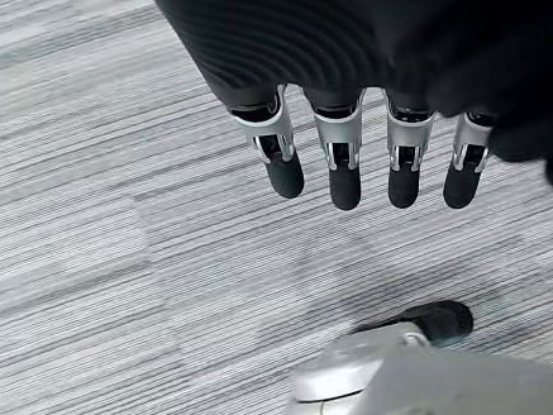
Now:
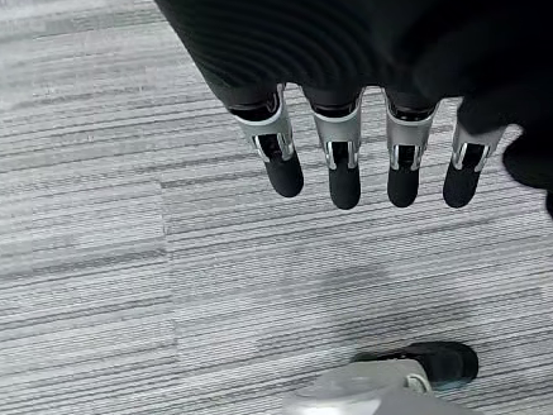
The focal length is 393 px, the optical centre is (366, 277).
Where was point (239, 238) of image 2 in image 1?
[220, 237]
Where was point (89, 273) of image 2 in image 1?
[81, 296]
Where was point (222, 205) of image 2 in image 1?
[196, 208]
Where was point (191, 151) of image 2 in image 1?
[156, 160]
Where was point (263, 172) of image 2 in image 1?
[232, 168]
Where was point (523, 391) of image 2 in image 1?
[520, 335]
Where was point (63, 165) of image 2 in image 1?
[35, 196]
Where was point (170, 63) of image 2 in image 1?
[117, 77]
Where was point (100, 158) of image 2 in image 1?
[69, 183]
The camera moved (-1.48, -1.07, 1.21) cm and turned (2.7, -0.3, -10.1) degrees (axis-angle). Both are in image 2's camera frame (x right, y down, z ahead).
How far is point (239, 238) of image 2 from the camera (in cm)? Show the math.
Match in image 1: (220, 237)
Lens distortion: small
Without the rotation = (220, 237) rotated by (-2.7, 0.3, 10.1) degrees = (231, 231)
Disparity in x = 231 - 239 = -8 px, too small to triangulate
Depth ≈ 52.5 cm
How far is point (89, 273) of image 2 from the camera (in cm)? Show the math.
Match in image 1: (81, 296)
Lens distortion: small
Without the rotation = (81, 296) rotated by (-2.7, 0.3, 10.1) degrees = (83, 264)
Disparity in y = 264 - 273 = -9 px, too small to triangulate
Depth ≈ 50.1 cm
